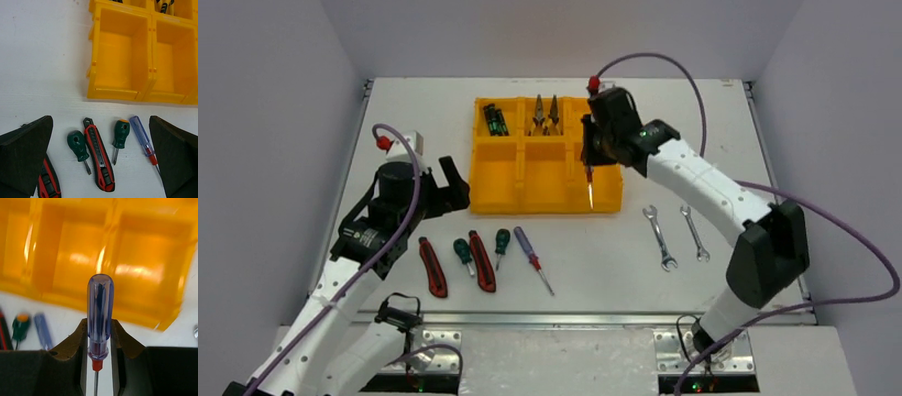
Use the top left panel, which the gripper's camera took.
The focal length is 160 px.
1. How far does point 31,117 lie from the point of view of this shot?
0.319 m
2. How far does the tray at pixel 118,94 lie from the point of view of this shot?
0.329 m
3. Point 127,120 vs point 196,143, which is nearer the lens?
point 196,143
